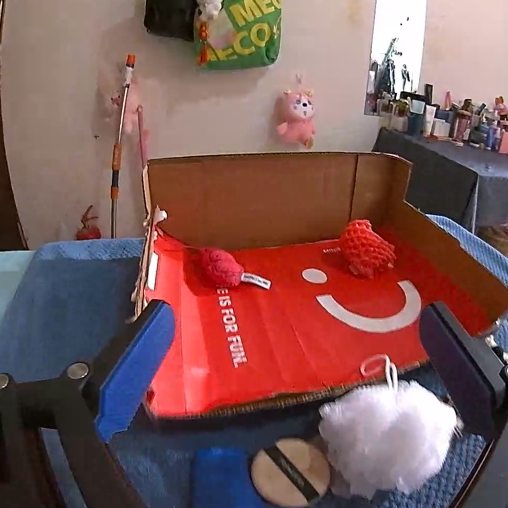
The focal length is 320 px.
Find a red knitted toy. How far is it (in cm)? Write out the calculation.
Pixel: (368, 252)
Opposite edges: (344, 230), (383, 269)
Span in pixels = √((383 - 344)² + (269 - 230)²) = 55 px
Real span ≈ 7.3 cm
Distance from the camera = focal length · real span / span in pixels = 320 · 7.3 / 55 = 42.5 cm
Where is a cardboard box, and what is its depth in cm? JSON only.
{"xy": [230, 202], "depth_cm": 40.5}
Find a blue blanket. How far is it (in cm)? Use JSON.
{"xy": [71, 301], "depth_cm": 29.5}
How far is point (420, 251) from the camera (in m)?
0.421
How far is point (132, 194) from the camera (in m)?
1.259
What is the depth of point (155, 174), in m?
0.359
